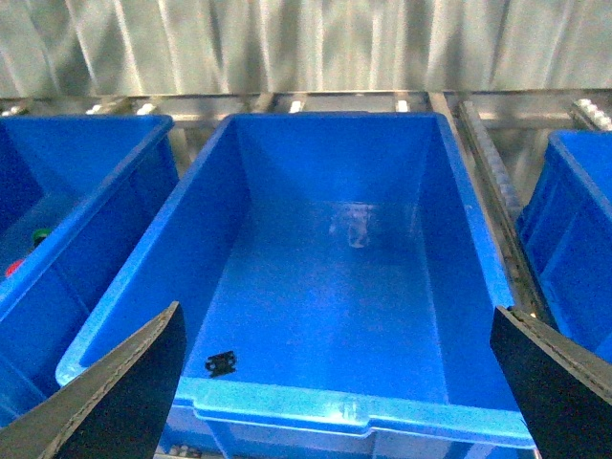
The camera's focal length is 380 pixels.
The distance between the lens and the point at (147, 444) is 9 centimetres.
From the lens, the point at (440, 145) is about 58 centimetres away.
From the lens, the point at (594, 209) is about 43 centimetres away.
Weighing the point at (32, 311) against the box near (335, 410) for camera distance, the nearer is the box near (335, 410).
Along the camera's viewing axis, the point at (586, 426) is 7 centimetres out.
Seen from the camera, the point at (146, 142) lies at a depth of 57 centimetres.
Measured from the camera, the point at (255, 295) is 56 centimetres away.
